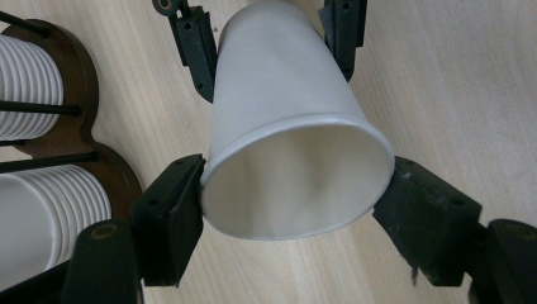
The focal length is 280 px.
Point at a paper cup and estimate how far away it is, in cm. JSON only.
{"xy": [296, 174], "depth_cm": 10.6}
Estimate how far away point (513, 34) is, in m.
0.147
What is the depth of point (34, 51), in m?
0.199
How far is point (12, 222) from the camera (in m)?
0.150
